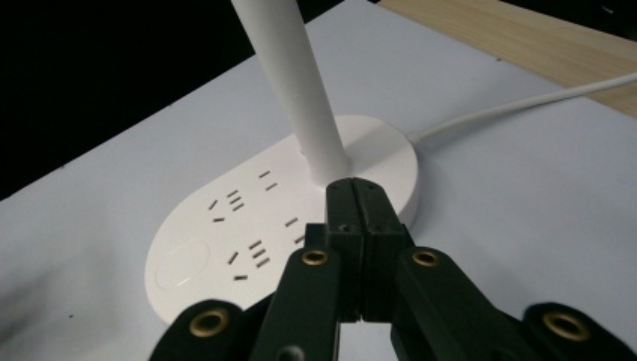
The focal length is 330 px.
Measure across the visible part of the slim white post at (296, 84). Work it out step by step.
Physical size ≈ 2.0 cm
Endpoints: (277, 94), (319, 74)
Size in pixels = √((319 - 277)² + (94 - 74)²) = 47 px
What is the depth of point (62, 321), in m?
0.232
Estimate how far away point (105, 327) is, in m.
0.220
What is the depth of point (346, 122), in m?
0.226
